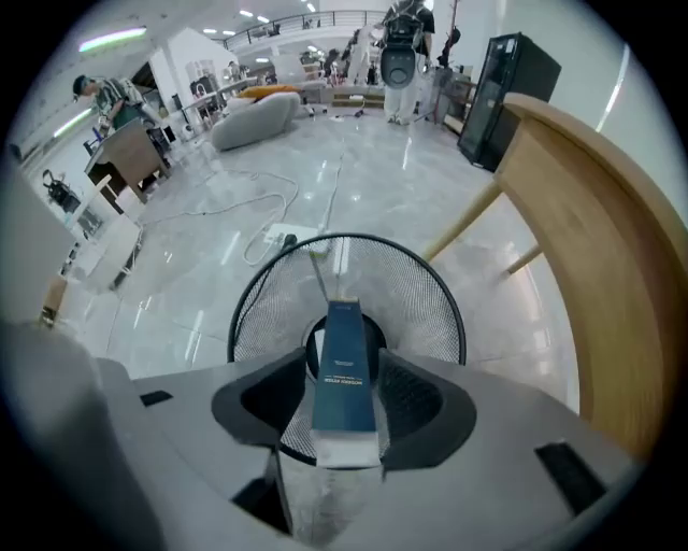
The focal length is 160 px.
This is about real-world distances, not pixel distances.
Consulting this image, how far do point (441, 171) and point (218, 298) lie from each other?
1247mm

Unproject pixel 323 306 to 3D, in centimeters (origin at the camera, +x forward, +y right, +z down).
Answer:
(41.9, -5.3, 9.2)

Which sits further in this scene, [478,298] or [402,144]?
[402,144]

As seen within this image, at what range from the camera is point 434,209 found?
61.5cm

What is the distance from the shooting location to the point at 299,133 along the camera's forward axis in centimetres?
114.7

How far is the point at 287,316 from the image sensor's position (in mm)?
406

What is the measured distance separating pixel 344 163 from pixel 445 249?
2.305 feet

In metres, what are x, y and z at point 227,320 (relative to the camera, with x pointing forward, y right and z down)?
(0.400, -0.333, 0.141)

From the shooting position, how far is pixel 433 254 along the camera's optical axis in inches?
16.15

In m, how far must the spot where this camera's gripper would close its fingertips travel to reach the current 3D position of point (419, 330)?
0.36

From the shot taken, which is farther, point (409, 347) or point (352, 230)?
point (352, 230)

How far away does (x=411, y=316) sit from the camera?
0.40 metres

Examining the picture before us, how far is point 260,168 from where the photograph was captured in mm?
835

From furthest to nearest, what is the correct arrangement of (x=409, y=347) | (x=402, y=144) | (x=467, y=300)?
(x=402, y=144)
(x=467, y=300)
(x=409, y=347)

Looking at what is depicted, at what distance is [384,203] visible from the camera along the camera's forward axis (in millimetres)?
624

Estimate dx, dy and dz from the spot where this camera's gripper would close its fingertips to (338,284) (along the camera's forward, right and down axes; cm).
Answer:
(34.5, -0.7, -1.6)

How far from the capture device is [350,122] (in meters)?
1.33

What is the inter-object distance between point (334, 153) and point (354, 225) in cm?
66.4

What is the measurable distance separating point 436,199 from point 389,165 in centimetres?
35.3

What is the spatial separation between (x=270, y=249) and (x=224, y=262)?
0.18 meters

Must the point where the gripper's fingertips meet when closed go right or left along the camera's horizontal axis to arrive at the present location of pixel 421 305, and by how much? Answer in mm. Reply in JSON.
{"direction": "right", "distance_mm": 223}

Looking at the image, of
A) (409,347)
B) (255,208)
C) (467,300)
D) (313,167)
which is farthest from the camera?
(313,167)

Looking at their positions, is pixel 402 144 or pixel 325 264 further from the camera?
pixel 402 144

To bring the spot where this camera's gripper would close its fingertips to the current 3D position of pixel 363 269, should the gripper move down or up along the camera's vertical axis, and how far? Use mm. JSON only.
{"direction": "up", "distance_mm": 58}

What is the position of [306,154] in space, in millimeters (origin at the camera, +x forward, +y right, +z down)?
(894, -231, -747)

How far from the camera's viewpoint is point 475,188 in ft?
2.38

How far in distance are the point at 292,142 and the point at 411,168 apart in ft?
2.99
